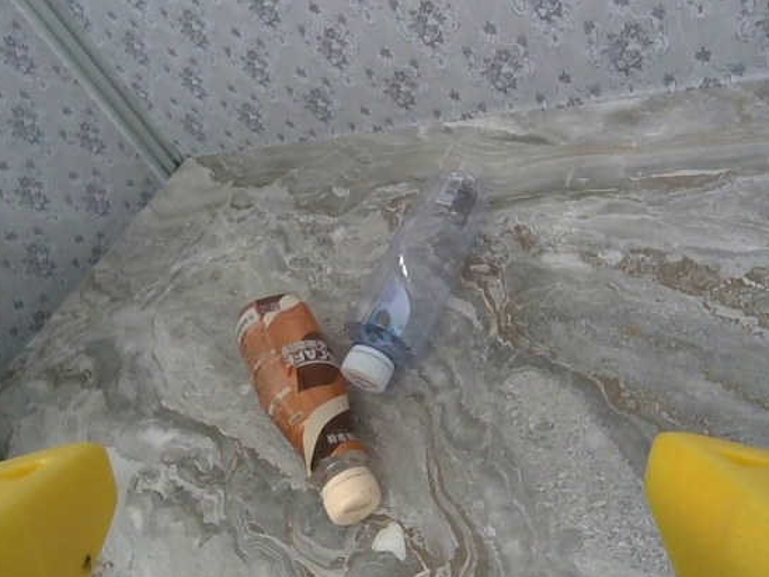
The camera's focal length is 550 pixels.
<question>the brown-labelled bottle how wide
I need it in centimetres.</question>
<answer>4.9 cm</answer>
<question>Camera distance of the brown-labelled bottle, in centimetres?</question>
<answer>34.9 cm</answer>
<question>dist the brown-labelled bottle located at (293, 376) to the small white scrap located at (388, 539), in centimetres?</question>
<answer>11.0 cm</answer>
